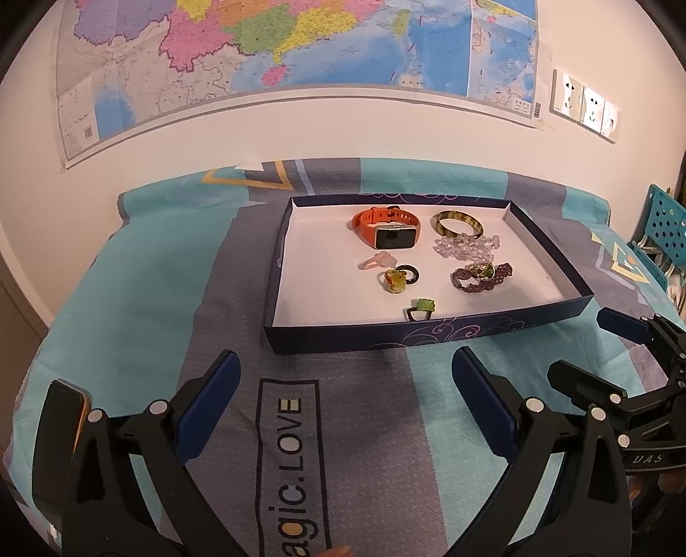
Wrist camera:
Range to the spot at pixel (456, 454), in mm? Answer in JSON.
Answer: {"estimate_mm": 121}
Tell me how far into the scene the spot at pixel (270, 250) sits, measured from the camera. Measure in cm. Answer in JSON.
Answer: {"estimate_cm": 26.0}
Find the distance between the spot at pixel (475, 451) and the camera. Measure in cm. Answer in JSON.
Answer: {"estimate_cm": 12.1}
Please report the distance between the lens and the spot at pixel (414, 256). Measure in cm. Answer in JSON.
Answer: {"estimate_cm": 25.4}
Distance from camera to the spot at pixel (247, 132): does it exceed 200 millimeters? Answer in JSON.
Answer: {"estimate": true}
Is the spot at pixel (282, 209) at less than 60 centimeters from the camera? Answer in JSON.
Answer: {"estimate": true}
